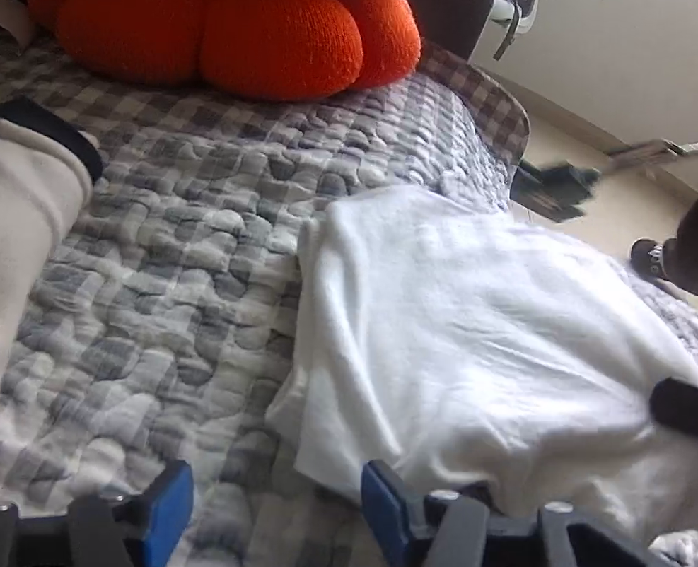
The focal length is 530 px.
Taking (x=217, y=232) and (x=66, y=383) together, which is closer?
(x=66, y=383)

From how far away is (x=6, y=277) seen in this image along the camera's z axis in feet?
0.536

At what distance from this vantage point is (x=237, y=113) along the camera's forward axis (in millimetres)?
364

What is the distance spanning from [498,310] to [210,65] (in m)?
0.267

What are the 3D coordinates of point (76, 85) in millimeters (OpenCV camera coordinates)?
(-196, -155, 338)

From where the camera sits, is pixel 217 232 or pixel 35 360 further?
pixel 217 232

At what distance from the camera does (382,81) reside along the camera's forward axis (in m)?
0.452

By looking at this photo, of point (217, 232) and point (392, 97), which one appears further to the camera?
point (392, 97)

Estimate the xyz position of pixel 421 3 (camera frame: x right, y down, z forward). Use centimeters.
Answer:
(10.1, -35.1, 59.5)

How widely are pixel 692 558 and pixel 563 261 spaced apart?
159mm

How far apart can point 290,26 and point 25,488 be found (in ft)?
1.102

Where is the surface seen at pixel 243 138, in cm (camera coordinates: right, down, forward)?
(-6.9, -10.0, 34.6)

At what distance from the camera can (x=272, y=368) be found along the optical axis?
214mm

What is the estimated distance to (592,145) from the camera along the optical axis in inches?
82.10

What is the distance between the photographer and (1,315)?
6.23 inches

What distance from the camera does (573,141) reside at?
201.9 cm

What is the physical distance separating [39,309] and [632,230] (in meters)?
1.772

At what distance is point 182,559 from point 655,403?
0.568ft

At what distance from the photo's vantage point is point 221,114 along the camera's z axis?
357 millimetres

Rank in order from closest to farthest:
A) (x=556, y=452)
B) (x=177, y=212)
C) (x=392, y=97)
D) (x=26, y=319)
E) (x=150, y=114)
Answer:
(x=556, y=452), (x=26, y=319), (x=177, y=212), (x=150, y=114), (x=392, y=97)

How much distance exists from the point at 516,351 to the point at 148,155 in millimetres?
231

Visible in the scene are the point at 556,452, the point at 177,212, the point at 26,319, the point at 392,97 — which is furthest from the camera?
the point at 392,97

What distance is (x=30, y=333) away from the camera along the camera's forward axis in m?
0.189
